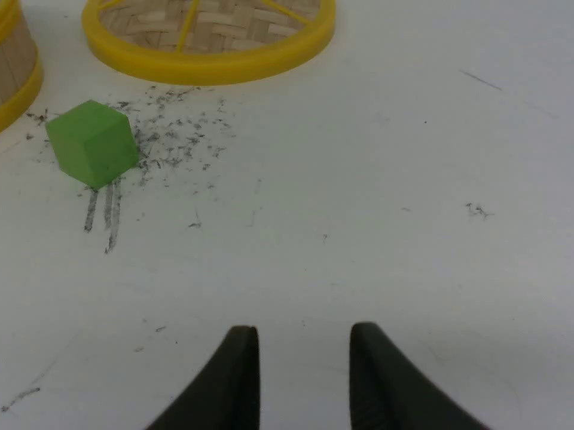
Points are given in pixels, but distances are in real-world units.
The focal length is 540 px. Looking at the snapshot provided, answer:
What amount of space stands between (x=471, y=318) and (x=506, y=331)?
16 millimetres

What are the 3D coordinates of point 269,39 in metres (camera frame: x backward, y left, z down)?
(-0.430, 0.014, -0.138)

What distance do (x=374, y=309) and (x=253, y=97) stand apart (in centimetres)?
20.9

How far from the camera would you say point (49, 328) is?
0.253m

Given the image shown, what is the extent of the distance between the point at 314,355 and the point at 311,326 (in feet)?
0.051

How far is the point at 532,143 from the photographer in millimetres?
364

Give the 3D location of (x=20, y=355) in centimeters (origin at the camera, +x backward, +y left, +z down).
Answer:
(-24.2, 12.0, 6.3)

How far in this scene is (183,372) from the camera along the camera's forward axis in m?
0.236

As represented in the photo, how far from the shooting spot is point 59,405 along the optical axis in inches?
8.84

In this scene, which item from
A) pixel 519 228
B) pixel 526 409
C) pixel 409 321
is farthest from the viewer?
pixel 519 228

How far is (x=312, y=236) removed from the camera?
0.981ft

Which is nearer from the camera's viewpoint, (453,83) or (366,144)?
(366,144)

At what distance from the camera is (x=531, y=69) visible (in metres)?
0.440

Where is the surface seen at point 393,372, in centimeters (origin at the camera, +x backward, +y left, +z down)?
(-9.1, -1.8, 2.7)

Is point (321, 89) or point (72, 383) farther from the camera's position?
point (321, 89)

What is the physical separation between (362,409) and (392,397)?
2.1 cm

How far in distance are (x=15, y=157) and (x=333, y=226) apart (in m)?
0.210

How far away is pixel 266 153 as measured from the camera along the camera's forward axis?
35.5cm

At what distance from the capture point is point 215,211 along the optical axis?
31.4cm

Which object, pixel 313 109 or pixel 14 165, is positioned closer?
pixel 14 165

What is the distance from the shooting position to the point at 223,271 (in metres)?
0.280

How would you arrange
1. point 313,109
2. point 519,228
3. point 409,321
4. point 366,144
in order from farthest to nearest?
point 313,109
point 366,144
point 519,228
point 409,321

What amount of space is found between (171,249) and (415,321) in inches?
5.18
